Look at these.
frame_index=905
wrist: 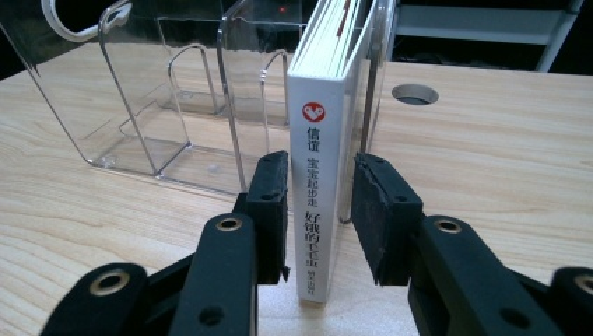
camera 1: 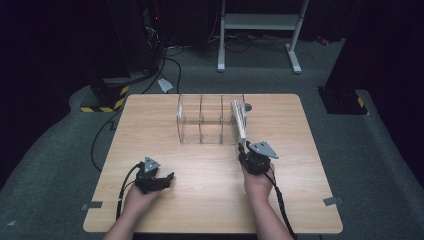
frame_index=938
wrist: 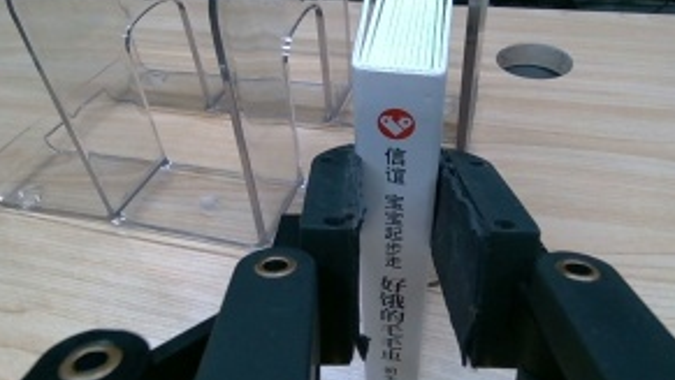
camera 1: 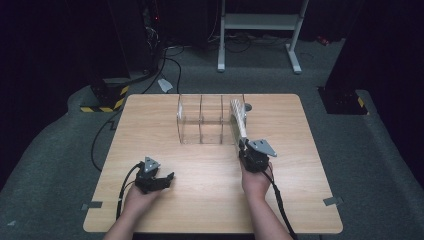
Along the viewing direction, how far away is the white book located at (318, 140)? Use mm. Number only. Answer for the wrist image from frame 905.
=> 87
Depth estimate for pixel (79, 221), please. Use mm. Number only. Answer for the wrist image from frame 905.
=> 223
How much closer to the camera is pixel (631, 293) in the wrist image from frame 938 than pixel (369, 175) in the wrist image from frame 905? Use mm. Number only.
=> 23
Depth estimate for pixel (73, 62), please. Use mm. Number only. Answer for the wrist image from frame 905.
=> 239
